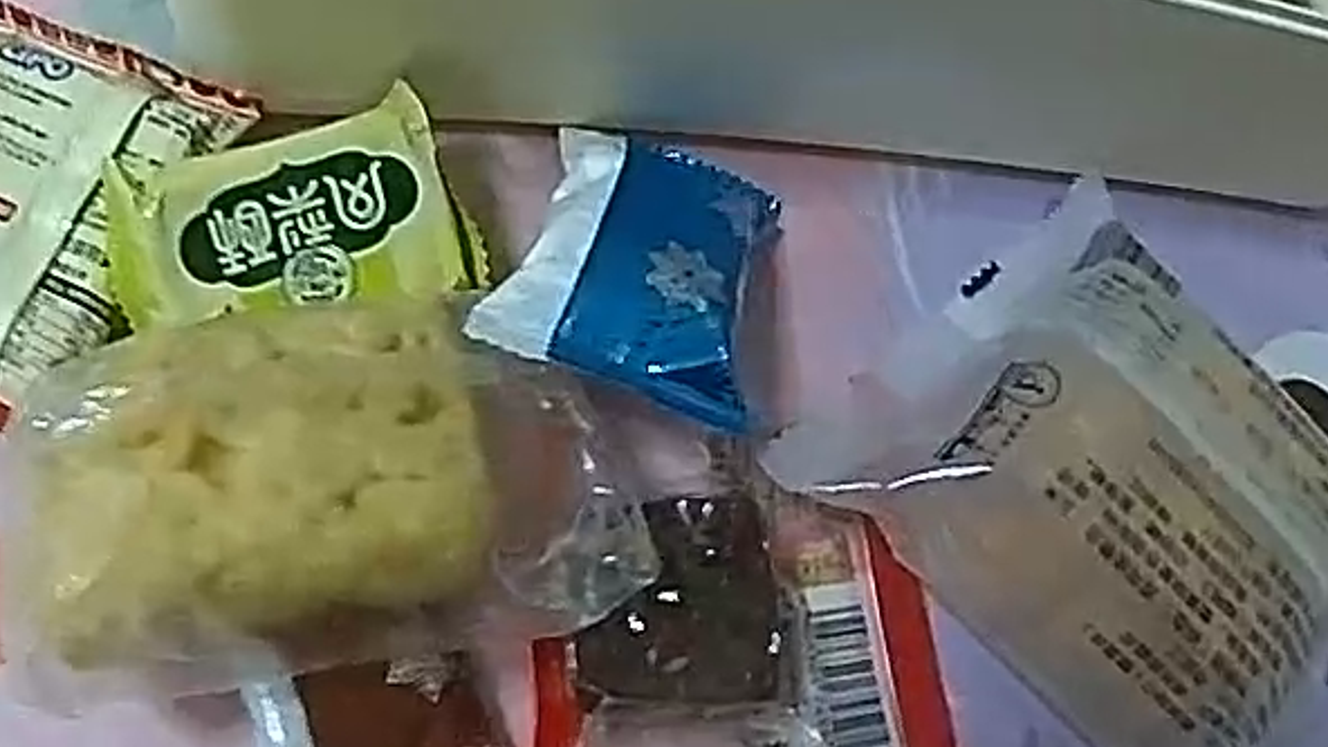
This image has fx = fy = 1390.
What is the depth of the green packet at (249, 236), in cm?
25.8
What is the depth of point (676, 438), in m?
0.249
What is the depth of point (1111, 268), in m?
0.262
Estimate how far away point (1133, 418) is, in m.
0.248
